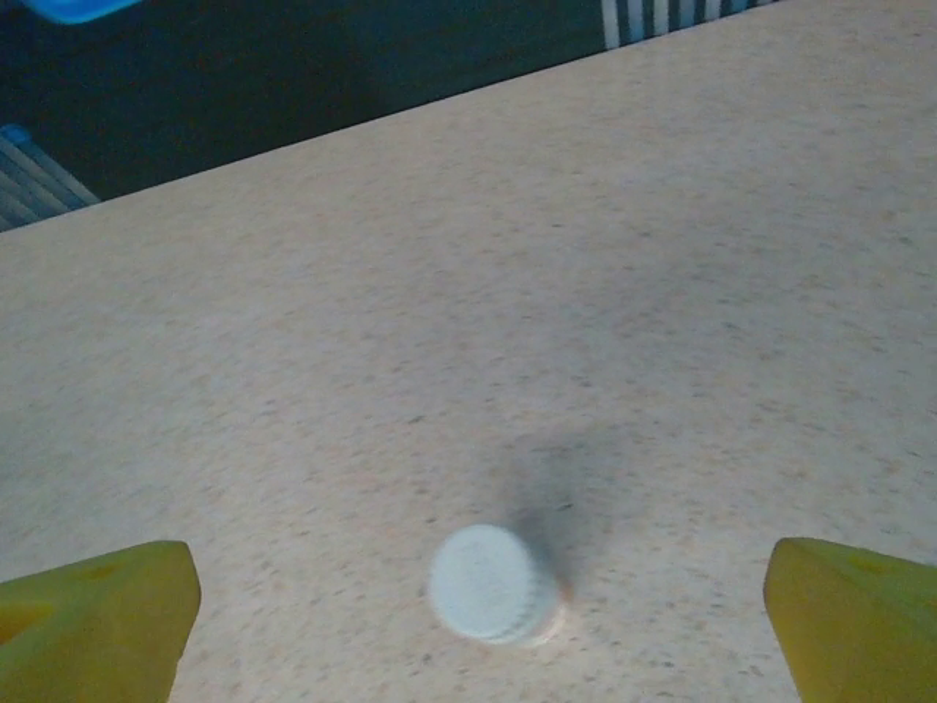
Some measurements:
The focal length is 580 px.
The horizontal offset in the image from the tool tip to the ribbed white cap is 0.6 centimetres to the right.
The ribbed white cap appears at a camera distance of 20.7 centimetres.
In the wrist camera image, the vertical offset of the ribbed white cap from the gripper's pointing line is 9.6 centimetres down.
